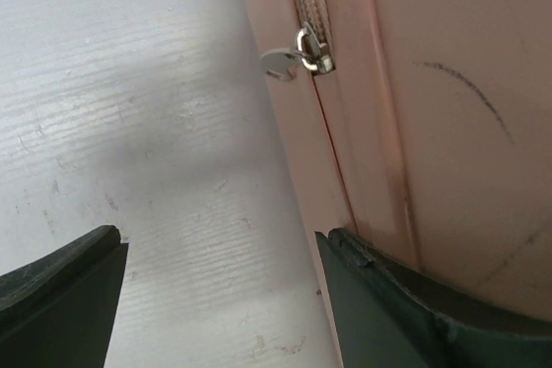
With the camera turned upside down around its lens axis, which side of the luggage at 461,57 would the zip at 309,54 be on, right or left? right
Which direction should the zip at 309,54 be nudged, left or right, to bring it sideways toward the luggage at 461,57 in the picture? right
